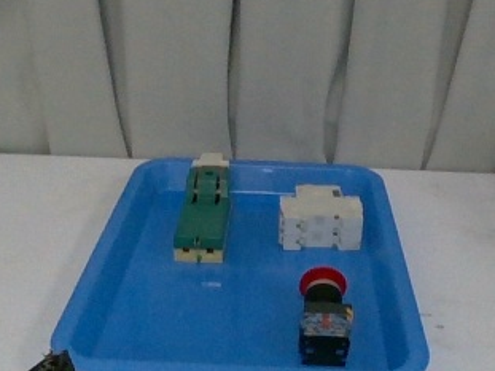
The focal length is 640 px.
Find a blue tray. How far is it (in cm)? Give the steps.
Pixel: (147, 317)
Edge pixels: (86, 266), (409, 281)
Size in pixels = sqrt((409 - 86)**2 + (281 - 266)**2) = 323 px
True size ~ 26.2 cm
Depth = focal length * true size / size in pixels = 640 * 26.2 / 323 = 51.9 cm
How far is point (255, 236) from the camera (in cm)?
62.4
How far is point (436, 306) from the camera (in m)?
0.538
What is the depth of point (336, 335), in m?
0.454
